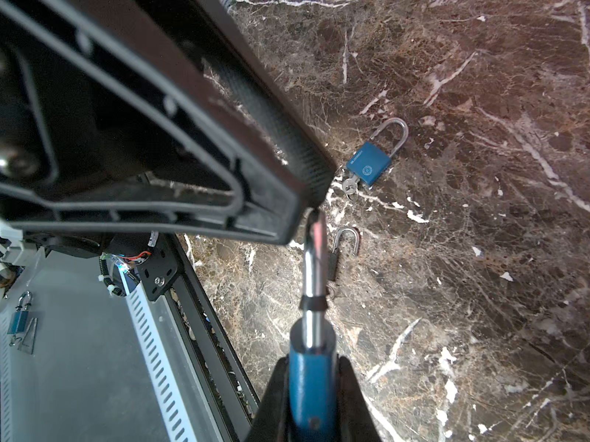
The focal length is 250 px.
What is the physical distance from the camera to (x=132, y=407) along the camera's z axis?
345mm

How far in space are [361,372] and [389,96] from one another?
11.22 inches

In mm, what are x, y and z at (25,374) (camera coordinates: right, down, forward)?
(-511, 273, 495)

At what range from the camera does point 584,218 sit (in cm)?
18.1

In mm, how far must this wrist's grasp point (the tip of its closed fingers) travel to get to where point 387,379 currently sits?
166

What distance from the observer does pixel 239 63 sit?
0.070 meters

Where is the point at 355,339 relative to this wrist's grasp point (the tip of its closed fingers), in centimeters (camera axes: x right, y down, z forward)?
(5.5, 5.5, 14.4)

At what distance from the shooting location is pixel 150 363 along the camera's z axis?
353 mm

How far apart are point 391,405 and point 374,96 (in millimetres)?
310

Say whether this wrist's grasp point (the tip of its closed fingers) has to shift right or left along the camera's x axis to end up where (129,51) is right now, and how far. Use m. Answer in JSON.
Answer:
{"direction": "left", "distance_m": 0.033}

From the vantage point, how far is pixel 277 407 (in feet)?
0.202

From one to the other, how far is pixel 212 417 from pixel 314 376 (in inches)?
11.82

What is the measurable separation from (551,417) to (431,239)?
0.468 feet

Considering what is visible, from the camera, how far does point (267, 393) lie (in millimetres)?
65

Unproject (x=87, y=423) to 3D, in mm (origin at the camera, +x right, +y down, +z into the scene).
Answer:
(-309, 283, 379)

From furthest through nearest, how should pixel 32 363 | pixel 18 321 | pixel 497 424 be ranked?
pixel 18 321 → pixel 32 363 → pixel 497 424

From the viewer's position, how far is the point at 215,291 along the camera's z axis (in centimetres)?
33.7

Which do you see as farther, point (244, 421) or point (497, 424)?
point (244, 421)

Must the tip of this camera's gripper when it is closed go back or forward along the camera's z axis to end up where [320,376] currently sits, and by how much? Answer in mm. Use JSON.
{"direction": "back", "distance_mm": 31}

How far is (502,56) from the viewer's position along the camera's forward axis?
0.244 meters

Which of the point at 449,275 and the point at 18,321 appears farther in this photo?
the point at 18,321

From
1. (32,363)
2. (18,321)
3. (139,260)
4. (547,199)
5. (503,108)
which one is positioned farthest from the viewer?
(18,321)

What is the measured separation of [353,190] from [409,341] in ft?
0.500

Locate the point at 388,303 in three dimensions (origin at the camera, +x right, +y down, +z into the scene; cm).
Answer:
(9.0, 7.5, 23.2)

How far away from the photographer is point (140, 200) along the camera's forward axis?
6.4 cm

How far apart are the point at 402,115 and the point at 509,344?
22.9 centimetres

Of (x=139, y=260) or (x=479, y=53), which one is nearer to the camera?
(x=479, y=53)
